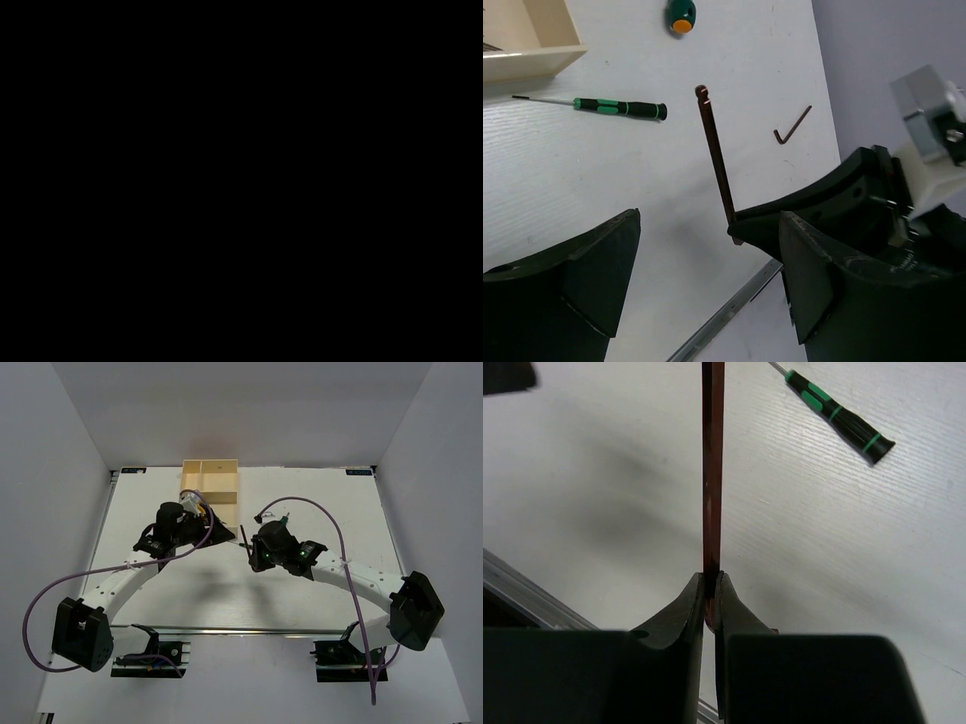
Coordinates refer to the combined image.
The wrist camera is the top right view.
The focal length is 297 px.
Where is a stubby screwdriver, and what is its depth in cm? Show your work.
Pixel: (682, 13)
Edges: (667, 16), (695, 16)
Size in the image = 695 − 667 = 28 px
Actual size ≈ 3.3 cm
Depth = focal length × actual size ÷ size in the image = 297 × 3.3 ÷ 28 = 35.0 cm
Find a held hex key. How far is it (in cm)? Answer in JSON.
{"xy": [715, 158], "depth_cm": 20.7}
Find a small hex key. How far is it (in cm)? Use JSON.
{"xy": [796, 126], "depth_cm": 57.1}
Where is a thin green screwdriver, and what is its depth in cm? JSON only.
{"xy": [623, 107], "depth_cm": 30.4}
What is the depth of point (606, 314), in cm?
10.7
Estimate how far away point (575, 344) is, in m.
0.09
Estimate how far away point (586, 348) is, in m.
0.09
